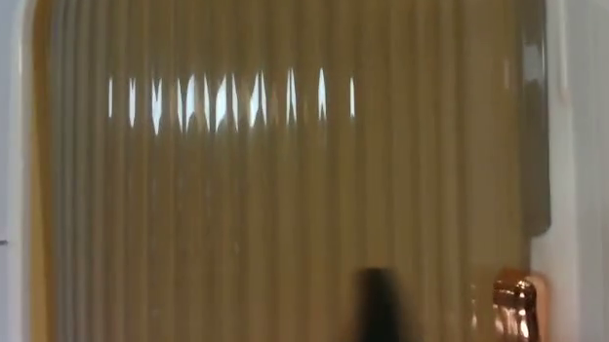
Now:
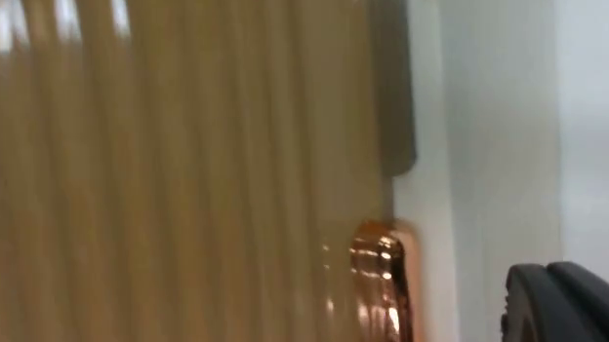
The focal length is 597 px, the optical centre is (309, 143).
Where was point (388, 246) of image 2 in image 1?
[523, 287]
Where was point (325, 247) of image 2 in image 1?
[473, 286]
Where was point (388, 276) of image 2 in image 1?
[523, 312]
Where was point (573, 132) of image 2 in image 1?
out of view
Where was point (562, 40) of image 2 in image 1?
out of view
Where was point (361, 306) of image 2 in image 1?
[500, 338]
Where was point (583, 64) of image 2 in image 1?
out of view
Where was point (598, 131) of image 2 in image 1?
out of view
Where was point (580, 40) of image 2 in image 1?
out of view
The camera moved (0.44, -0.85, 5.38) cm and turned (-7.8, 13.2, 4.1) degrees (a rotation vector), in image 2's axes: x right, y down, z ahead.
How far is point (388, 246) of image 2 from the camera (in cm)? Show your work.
Match in image 1: (523, 287)
Lens distortion: small
Without the rotation = (523, 287) rotated by (7.8, -13.2, -4.1) degrees = (380, 188)
Parallax in y = 188 − 246 = -58 px
Pixels from centre = 188 − 143 = 45 px
Depth = (focal length × move down − pixels from centre × move ahead) ÷ parallax = (597 × (-0.85) − 45 × 5.38) ÷ (-58) = (-507.45 − 242.1) ÷ (-58) = -749.55 ÷ (-58) = 12.9 cm
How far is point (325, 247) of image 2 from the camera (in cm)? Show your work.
Match in image 1: (473, 286)
Lens distortion: small
Without the rotation = (473, 286) rotated by (7.8, -13.2, -4.1) degrees = (336, 192)
Parallax in y = 192 − 247 = -55 px
Pixels from centre = 192 − 143 = 49 px
Depth = (focal length × move down − pixels from centre × move ahead) ÷ parallax = (597 × (-0.85) − 49 × 5.38) ÷ (-55) = (-507.45 − 263.62) ÷ (-55) = -771.07 ÷ (-55) = 14.0 cm
